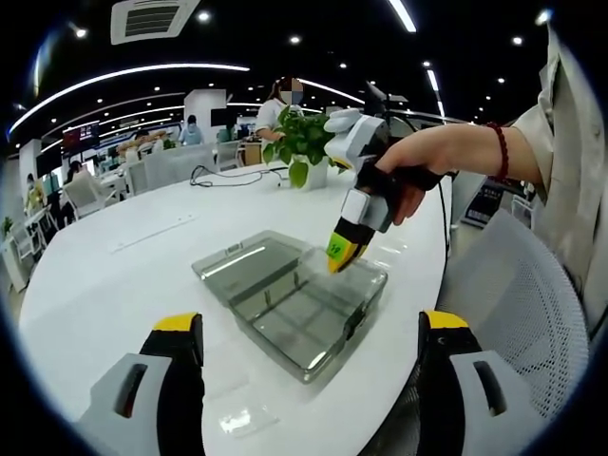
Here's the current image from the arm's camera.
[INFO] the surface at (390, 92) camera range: 14.3 feet
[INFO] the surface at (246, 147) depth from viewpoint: 13.2 feet
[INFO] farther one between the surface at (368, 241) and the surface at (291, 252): the surface at (291, 252)
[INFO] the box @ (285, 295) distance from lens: 0.9 feet
